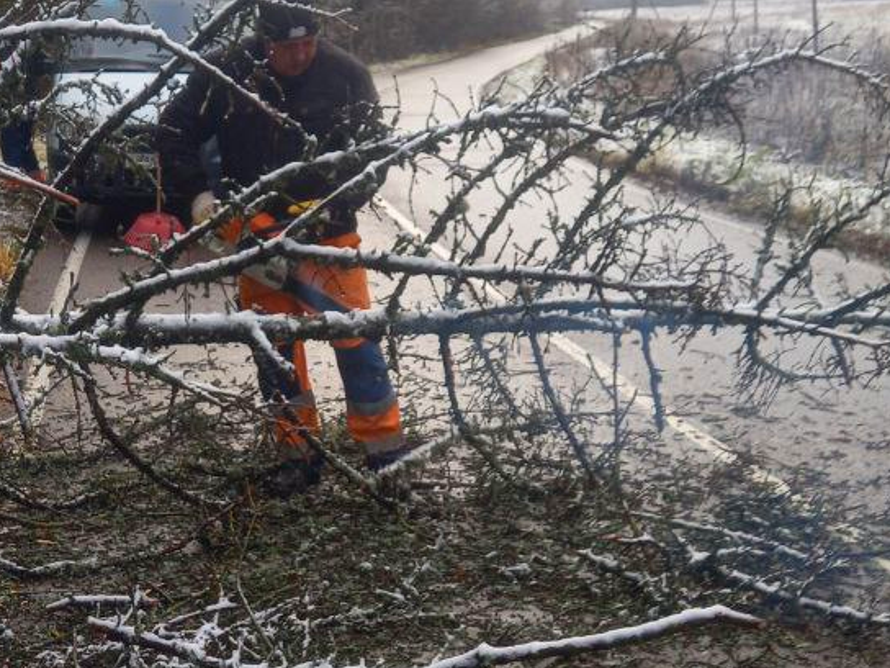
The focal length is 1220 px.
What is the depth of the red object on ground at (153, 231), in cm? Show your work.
Opposite edges: (125, 231), (184, 231)
Actual span ≈ 22.2 cm
Apparent span = 184 − 125 = 59 px
Depth = focal length × actual span ÷ apparent span = 1220 × 22.2 ÷ 59 = 459.1 cm
